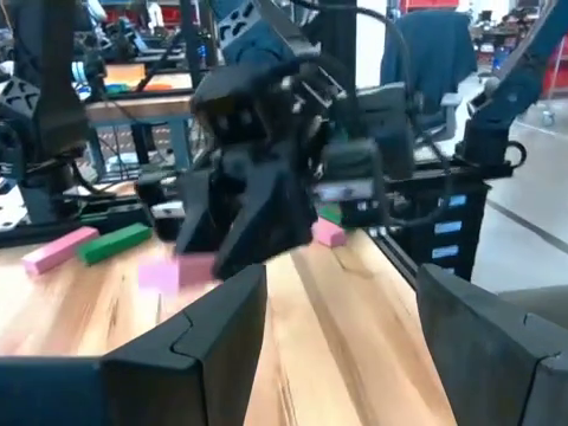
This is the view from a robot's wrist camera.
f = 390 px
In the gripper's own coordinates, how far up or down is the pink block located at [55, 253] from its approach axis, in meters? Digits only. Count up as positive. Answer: -0.118
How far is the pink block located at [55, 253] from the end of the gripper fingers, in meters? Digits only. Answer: 0.405
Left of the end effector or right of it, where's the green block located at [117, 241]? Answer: left
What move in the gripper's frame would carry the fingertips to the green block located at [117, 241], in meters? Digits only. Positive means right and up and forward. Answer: -0.224, -0.114, 0.288
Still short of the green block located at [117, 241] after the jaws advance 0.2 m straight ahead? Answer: Yes
